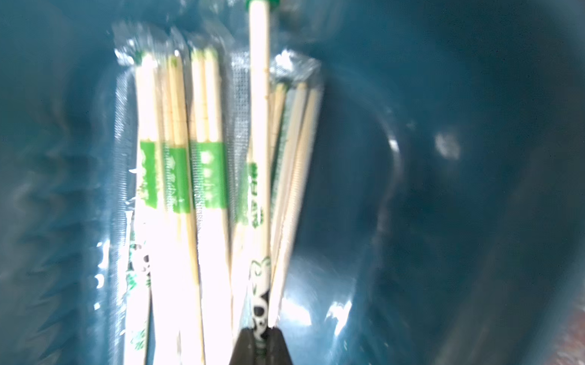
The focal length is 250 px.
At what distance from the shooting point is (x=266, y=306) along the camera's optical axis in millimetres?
85

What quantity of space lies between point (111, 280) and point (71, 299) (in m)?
0.022

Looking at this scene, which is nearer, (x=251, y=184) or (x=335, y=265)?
(x=251, y=184)

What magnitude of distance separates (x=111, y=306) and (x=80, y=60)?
11.3 cm

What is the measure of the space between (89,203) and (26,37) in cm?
6.6

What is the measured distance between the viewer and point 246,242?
0.382 ft

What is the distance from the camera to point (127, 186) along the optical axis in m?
0.112

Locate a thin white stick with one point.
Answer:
(259, 123)

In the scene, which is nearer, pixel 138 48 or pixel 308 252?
pixel 138 48

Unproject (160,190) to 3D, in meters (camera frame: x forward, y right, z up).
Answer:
(0.106, -0.059, -0.003)

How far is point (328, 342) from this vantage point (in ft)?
0.437

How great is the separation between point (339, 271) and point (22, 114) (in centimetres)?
14.3

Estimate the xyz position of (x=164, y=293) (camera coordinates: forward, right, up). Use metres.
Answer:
(0.116, -0.064, -0.051)

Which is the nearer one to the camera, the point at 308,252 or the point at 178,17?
the point at 178,17

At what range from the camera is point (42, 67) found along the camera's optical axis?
82 millimetres

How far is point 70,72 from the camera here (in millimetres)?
91

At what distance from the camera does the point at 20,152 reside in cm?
8.3

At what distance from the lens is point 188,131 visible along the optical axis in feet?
0.346
